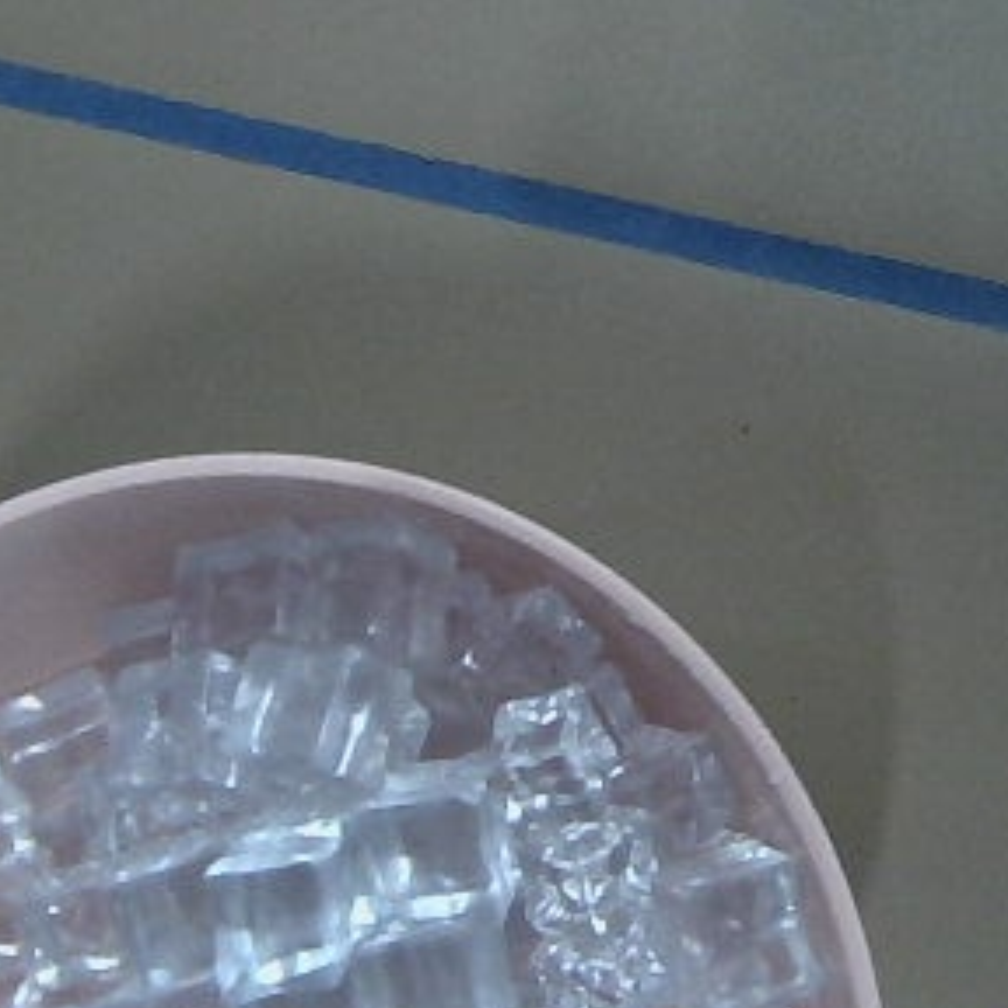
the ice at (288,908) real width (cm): 2.8
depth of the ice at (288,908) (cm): 28.6
